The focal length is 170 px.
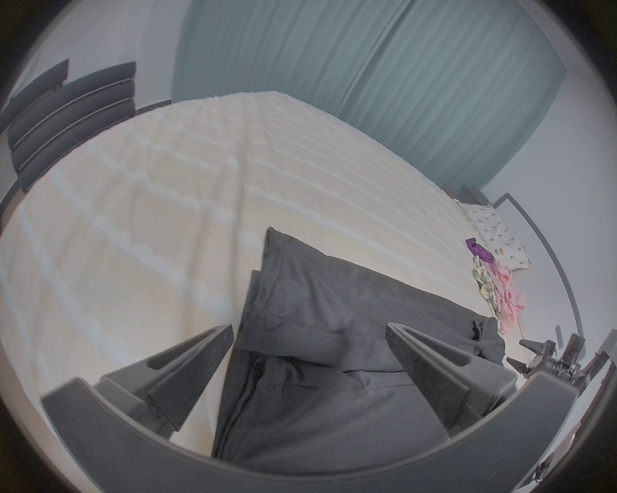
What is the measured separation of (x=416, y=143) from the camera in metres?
1.139

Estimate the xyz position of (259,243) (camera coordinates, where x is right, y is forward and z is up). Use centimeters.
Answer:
(-5.1, 17.1, 0.3)

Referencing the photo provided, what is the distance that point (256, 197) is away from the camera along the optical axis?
0.208 m

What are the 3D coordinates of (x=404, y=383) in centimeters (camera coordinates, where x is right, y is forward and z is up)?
(10.0, 12.8, -14.3)

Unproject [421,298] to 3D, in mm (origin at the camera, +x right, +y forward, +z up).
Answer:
(170, 215, -79)

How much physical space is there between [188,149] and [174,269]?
0.223m

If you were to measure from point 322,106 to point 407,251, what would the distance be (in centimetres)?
138.5

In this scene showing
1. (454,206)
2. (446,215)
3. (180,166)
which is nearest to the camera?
(180,166)

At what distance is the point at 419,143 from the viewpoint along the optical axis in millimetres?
1129

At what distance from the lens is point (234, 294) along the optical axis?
0.132 meters

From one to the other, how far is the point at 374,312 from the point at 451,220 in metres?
0.779

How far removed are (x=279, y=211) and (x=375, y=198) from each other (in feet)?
0.818

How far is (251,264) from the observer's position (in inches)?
6.06

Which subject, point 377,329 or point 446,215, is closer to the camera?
point 377,329

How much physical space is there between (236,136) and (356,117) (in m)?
1.270

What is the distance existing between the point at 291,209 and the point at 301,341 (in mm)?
159

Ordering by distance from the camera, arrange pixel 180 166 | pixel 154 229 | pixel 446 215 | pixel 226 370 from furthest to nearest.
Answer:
pixel 446 215 > pixel 180 166 > pixel 154 229 > pixel 226 370

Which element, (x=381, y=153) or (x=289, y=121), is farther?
(x=381, y=153)

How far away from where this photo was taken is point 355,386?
0.113m

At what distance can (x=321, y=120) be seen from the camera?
2.185 feet

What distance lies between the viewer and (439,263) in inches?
12.72

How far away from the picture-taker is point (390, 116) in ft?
3.401

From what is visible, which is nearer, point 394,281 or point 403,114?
point 394,281
